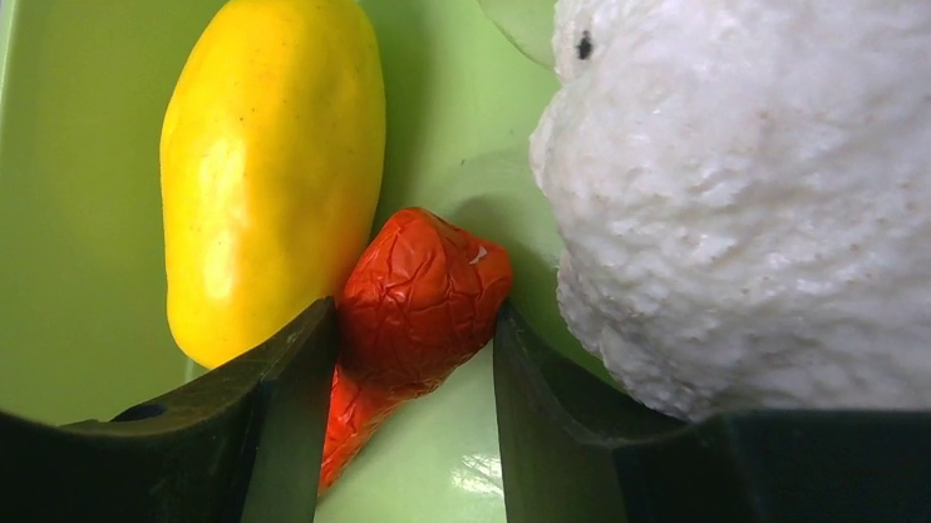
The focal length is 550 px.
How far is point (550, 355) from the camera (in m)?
0.102
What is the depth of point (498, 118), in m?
0.149
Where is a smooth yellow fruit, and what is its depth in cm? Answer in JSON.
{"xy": [272, 133], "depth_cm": 13.3}
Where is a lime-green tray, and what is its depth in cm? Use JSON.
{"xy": [111, 8], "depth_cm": 14.5}
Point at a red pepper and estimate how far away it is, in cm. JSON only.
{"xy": [428, 285], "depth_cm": 12.6}
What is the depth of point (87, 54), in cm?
14.6
